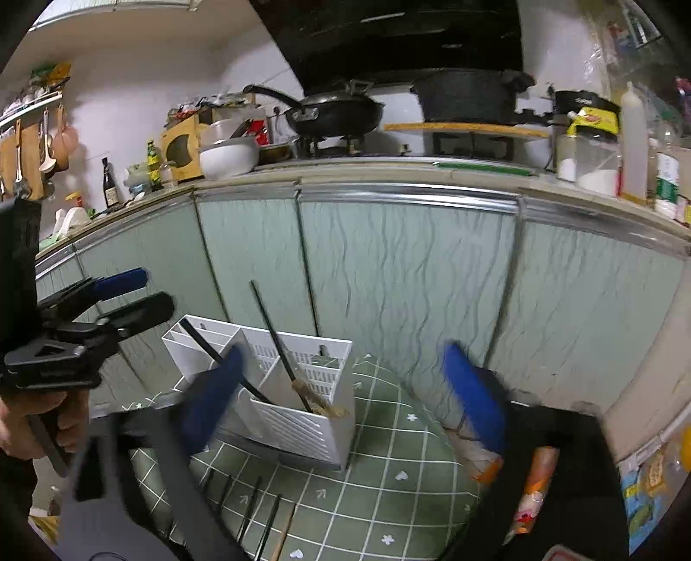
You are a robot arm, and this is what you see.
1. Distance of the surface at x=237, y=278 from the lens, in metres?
Close to 0.818 m.
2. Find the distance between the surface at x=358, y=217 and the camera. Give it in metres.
The camera is 0.511 m from the surface at x=358, y=217.
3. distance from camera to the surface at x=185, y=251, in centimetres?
I'd estimate 77.8 cm.
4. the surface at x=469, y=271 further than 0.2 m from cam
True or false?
true
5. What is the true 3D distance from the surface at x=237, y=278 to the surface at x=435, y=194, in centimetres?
It's about 65.9 cm.
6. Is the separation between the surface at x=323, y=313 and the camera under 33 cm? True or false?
false
